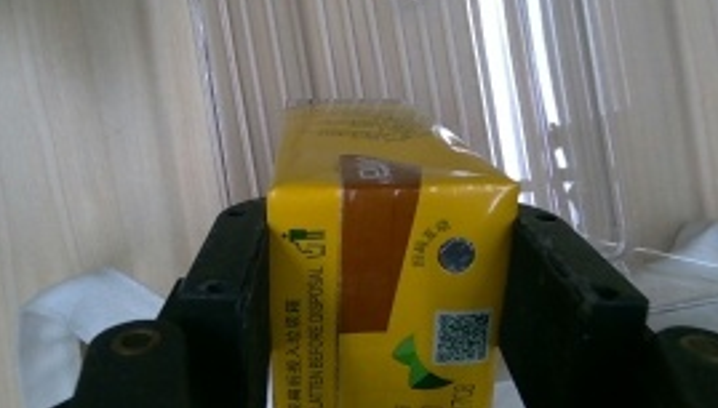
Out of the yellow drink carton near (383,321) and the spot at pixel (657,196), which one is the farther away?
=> spot at pixel (657,196)
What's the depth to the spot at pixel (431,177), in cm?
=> 8.3
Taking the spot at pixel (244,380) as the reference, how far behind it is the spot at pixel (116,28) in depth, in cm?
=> 16.4
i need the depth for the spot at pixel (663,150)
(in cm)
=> 25.1
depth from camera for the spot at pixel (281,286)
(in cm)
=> 8.3
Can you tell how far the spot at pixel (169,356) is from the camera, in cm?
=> 6.2
